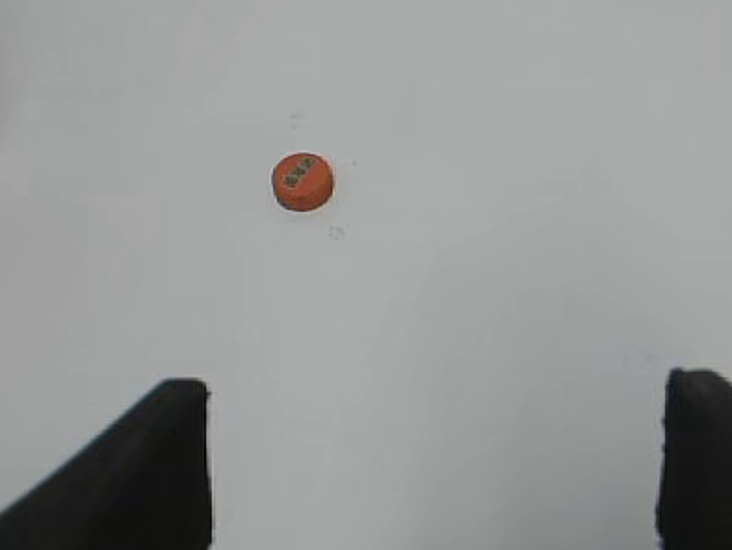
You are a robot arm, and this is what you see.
Give me the direct distance from the small cap at (301, 181) to the spot at (169, 82). Use cm. Digits only.
11.1
is the small cap at (301, 181) behind the spot at (142, 459) depth-wise
Yes.
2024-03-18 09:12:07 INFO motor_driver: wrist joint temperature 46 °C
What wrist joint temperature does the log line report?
46 °C
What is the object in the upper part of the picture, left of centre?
It is a small, round, orange disc-like object, possibly a cap, with dark markings on top.
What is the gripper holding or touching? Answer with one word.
Nothing
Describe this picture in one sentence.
A small round orange object with dark markings on top sits on a plain whitish surface, with two dark gripper fingers at the bottom corners.
Please give distance of the spot at (528, 160) from the spot at (279, 19). Use cm. Digits only.
17.2
Of the spot at (314, 45) and the spot at (183, 445), which sits deeper in the scene?
spot at (314, 45)
